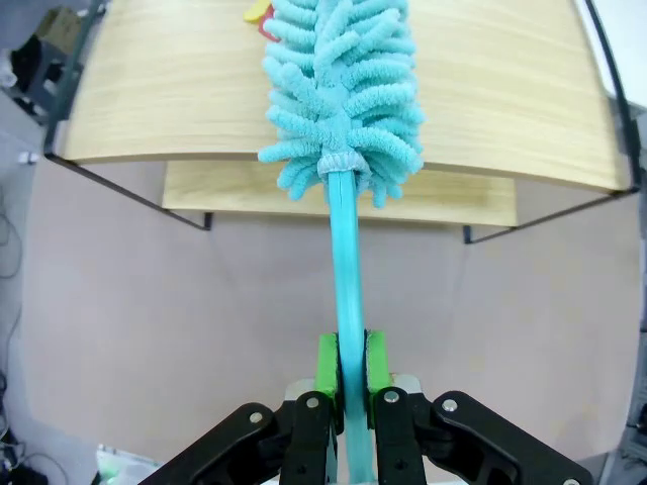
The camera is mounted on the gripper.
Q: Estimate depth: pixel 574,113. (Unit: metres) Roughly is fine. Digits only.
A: 0.20
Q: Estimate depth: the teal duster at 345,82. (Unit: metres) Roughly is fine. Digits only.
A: 0.14
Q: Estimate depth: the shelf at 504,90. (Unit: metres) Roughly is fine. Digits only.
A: 0.20
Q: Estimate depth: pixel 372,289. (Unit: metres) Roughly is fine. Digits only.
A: 0.53
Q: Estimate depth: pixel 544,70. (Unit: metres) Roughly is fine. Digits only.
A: 0.20
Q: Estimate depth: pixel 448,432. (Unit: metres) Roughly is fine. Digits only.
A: 0.09
